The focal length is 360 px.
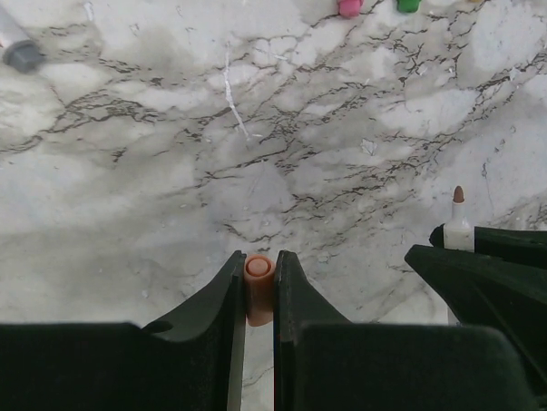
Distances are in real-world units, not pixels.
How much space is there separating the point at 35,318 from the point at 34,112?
3.51 inches

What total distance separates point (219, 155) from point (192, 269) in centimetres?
5.8

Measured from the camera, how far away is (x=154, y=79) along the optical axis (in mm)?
157

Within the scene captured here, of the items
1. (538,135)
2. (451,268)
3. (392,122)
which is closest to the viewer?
(451,268)

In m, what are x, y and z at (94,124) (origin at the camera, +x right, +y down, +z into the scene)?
(-0.075, -0.034, 0.152)

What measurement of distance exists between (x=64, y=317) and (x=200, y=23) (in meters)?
0.15

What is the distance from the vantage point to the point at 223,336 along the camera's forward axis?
73 mm

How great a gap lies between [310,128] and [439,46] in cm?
9.6

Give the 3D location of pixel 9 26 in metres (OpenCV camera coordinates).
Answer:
(-0.099, -0.067, 0.136)

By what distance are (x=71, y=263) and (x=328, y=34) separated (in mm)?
165

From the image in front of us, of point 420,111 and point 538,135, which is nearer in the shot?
point 420,111

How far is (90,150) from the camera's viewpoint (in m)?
0.15

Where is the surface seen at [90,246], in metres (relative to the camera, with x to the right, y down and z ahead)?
(-0.082, 0.018, 0.160)

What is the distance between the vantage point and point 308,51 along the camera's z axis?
0.18 m

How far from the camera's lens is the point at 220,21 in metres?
0.16

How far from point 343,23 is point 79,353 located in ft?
0.63

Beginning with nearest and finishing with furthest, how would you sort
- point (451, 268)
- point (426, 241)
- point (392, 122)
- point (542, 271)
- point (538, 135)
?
point (542, 271), point (451, 268), point (392, 122), point (426, 241), point (538, 135)

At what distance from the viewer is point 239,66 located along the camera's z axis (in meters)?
0.17

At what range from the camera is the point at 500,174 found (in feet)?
0.81

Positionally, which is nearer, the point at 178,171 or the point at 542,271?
the point at 542,271

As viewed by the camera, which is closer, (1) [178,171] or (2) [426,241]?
(1) [178,171]

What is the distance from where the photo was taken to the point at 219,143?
0.17m

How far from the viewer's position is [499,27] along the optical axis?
222 millimetres
